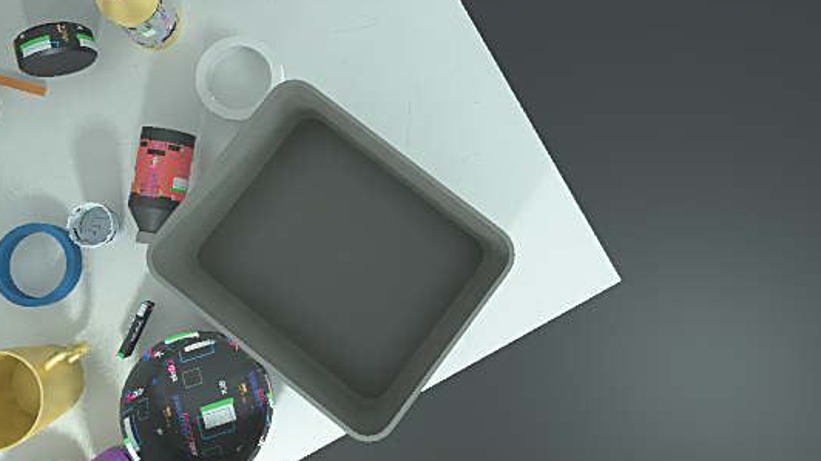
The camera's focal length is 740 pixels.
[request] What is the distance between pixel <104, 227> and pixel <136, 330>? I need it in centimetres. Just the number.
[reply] 12.7
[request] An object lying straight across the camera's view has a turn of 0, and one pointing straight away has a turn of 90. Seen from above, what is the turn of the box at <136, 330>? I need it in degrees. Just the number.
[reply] 66
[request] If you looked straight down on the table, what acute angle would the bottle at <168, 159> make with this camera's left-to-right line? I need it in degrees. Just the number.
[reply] 82
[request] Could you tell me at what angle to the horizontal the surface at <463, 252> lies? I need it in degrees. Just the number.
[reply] 0
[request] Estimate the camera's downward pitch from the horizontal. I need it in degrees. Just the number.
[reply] 87
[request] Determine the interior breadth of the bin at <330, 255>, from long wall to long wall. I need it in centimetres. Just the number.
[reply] 22.0
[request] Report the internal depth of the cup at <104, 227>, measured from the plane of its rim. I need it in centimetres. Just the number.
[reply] 5.3
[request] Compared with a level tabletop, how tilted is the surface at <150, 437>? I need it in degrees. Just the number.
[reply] 76
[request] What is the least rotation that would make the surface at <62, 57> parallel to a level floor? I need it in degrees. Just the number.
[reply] 88
